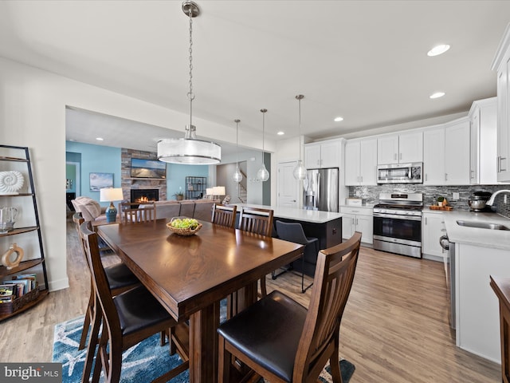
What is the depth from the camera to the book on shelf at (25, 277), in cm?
223.5
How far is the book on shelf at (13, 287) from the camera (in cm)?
209.2
